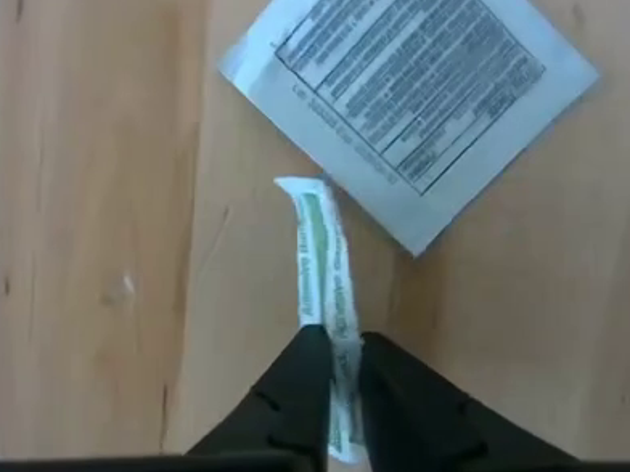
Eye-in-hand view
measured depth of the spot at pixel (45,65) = 10.5 centimeters.
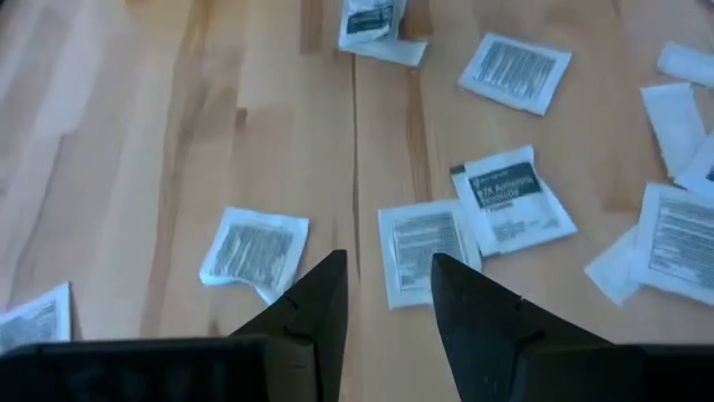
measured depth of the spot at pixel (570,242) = 18.6 centimeters.
